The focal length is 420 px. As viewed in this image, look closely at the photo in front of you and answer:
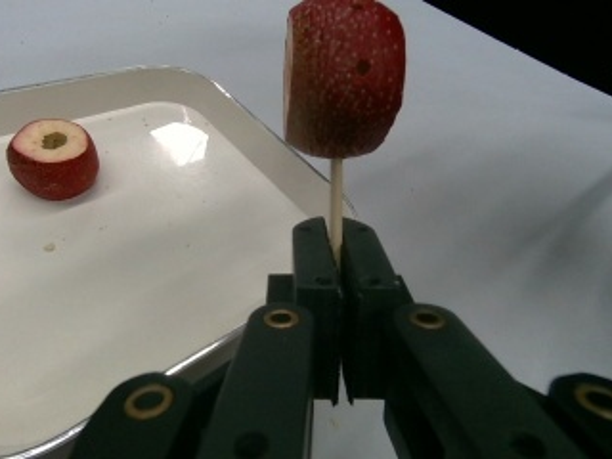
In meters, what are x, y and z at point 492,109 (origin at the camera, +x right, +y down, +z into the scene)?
(0.133, -0.086, 0.302)

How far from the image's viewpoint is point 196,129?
8.24 inches

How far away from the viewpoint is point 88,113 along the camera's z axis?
7.75 inches

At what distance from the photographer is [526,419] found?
0.162 feet

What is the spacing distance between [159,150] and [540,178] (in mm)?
216

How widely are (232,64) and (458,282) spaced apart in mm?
195

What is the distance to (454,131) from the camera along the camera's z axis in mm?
271

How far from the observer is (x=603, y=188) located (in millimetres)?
258

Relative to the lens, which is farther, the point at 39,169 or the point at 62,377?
the point at 39,169

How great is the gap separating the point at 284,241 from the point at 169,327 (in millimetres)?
58

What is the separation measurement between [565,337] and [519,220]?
0.223ft

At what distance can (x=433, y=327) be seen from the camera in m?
0.068

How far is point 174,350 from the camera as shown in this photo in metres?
0.130

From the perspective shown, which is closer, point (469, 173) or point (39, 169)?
point (39, 169)

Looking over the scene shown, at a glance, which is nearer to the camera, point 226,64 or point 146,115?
point 146,115

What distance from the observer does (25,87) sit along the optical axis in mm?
177

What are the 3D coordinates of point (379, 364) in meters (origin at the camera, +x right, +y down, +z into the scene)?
(0.013, 0.025, 0.076)
